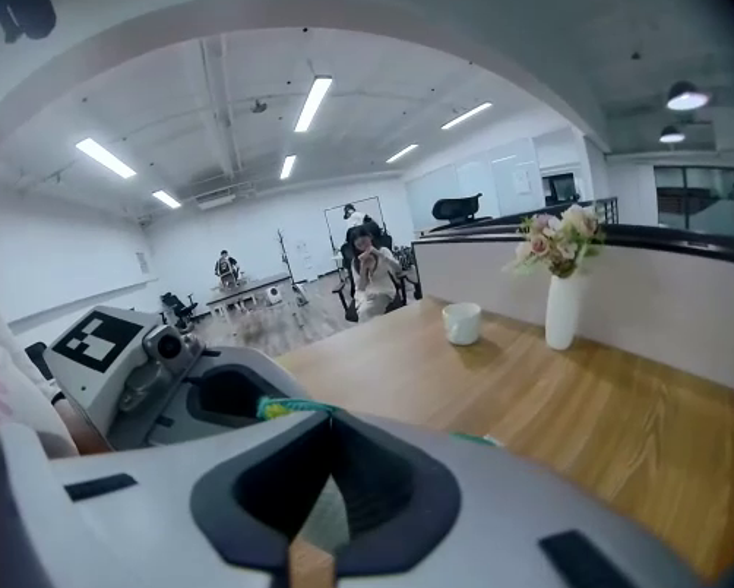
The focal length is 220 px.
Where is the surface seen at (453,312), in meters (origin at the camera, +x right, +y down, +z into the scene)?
(0.245, 0.050, 0.610)

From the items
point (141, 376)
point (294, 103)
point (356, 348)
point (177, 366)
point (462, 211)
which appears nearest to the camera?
point (141, 376)

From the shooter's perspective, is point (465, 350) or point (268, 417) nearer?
point (268, 417)

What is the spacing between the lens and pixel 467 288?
78.2 centimetres

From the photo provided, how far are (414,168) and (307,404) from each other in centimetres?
669.8

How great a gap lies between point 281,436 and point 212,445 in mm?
25

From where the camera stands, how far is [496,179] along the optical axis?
4.150 metres

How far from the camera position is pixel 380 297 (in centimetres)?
187.0

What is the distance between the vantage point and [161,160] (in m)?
2.642

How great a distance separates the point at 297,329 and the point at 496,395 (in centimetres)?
294.0

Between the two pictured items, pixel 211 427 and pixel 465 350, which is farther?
pixel 465 350

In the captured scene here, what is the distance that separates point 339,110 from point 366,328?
4243 millimetres

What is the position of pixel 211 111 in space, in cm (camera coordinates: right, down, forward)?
(-216.4, -275.5, 220.5)

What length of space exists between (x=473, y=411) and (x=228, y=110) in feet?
13.918

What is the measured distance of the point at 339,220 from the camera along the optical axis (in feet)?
15.637

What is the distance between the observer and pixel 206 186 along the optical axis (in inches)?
168.59

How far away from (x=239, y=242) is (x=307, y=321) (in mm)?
3496

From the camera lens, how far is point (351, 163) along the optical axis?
5538mm

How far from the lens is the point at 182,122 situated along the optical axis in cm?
211.4

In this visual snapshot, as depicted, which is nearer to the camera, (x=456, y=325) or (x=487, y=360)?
(x=487, y=360)

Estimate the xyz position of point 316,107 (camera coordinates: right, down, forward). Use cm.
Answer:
(-56.6, -244.9, 234.1)

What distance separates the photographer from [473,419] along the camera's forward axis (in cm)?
35.0

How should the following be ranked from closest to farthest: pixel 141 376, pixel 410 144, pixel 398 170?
pixel 141 376, pixel 410 144, pixel 398 170
